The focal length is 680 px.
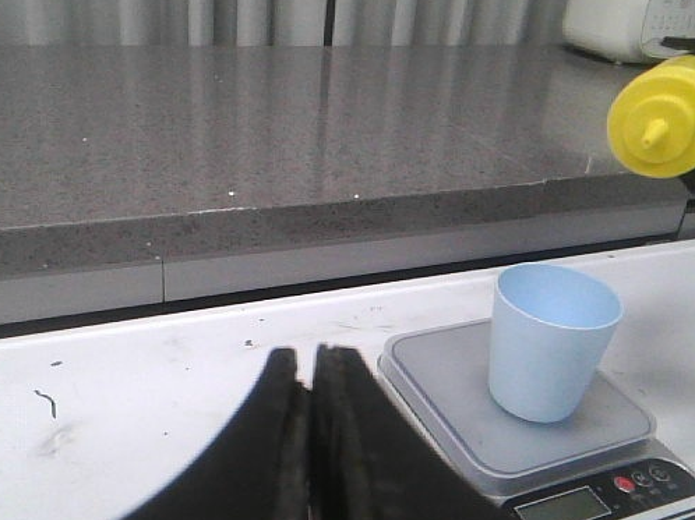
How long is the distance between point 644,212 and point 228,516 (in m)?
0.786

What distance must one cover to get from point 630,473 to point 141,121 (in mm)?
576

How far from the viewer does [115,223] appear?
528mm

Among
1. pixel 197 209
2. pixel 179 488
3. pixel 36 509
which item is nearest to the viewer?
pixel 179 488

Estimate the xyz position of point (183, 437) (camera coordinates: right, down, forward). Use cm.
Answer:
(-11.0, 11.9, 46.1)

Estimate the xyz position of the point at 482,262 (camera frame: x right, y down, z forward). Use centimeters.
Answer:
(13.9, 0.3, 71.3)

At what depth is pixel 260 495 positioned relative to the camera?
74 mm

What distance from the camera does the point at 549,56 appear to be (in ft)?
4.097

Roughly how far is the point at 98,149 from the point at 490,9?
0.930m

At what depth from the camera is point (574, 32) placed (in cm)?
126.7

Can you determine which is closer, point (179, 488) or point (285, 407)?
point (179, 488)

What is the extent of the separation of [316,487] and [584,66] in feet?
4.002

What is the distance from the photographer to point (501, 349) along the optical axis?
436 millimetres

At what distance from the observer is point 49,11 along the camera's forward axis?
1.017 metres

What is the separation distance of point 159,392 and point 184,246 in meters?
0.125

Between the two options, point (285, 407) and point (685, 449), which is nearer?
point (285, 407)

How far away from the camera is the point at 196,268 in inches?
22.91

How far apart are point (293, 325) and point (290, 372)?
48.0 centimetres

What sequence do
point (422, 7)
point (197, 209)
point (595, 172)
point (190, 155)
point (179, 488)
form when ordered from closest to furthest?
point (179, 488)
point (197, 209)
point (190, 155)
point (595, 172)
point (422, 7)

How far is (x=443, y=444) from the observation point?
0.442 meters

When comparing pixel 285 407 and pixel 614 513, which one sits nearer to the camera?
pixel 285 407

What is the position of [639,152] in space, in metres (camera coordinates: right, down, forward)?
(0.171, -0.063, 0.410)

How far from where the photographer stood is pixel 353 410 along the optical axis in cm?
9.6
